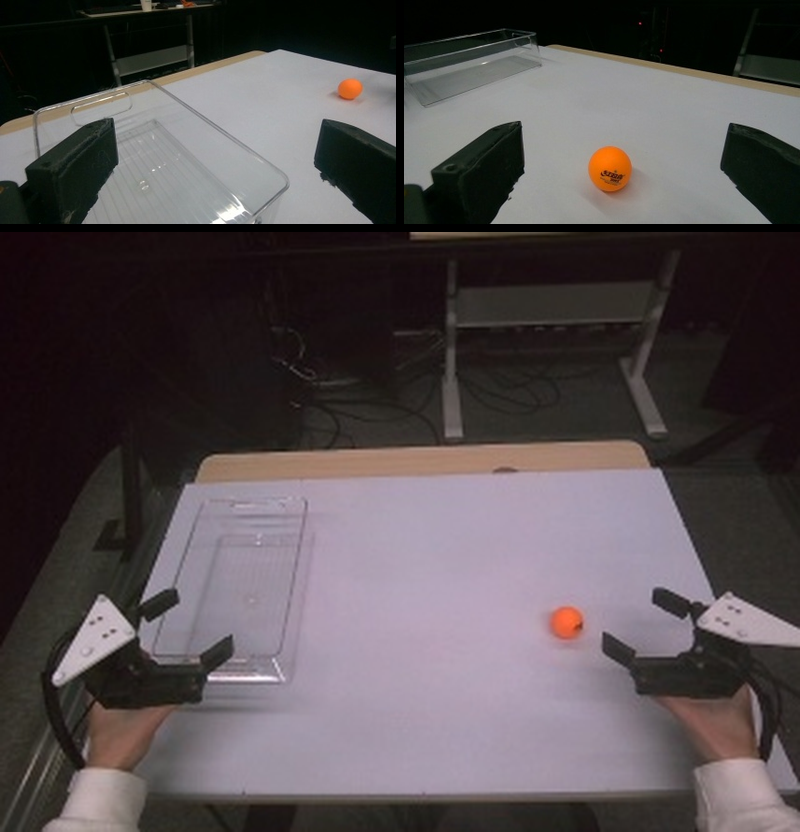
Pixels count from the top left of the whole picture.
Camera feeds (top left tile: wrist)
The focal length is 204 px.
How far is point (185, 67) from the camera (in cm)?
227.4
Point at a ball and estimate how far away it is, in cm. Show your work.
Pixel: (350, 87)
Endpoints: (350, 78), (350, 99)
Size in pixels = 99 - 78 = 21 px
Real size ≈ 4.3 cm
Distance from the camera = focal length × real size / size in pixels = 204 × 4.3 / 21 = 41.8 cm
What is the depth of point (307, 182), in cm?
25.1
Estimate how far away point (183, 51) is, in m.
2.045
